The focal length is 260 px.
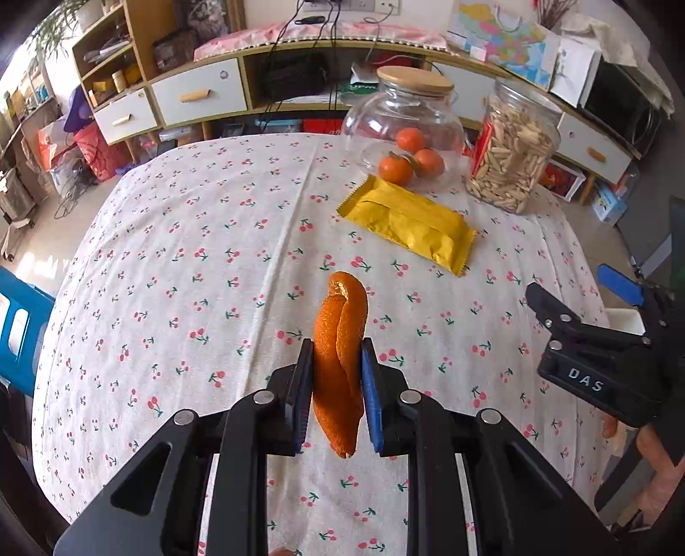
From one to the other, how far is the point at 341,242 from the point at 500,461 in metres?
0.223

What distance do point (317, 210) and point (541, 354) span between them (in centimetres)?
26.7

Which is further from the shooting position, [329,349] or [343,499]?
[343,499]

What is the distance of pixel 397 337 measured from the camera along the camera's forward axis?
0.663 feet

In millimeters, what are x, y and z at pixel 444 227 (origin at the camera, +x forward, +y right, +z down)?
(234, 102, -53)

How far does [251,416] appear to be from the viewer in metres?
0.065

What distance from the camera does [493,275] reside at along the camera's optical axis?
230 millimetres

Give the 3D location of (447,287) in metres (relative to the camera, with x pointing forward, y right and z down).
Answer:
(0.224, 0.099, 0.004)

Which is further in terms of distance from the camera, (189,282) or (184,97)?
(184,97)

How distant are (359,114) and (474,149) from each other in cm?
15.7

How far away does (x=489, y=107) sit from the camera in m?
0.208

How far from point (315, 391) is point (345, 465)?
0.314 feet

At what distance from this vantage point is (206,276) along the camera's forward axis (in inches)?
8.93

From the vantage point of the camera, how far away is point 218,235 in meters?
0.251

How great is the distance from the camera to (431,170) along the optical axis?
281 mm

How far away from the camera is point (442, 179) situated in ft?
0.974

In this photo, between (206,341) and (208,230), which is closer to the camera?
(206,341)
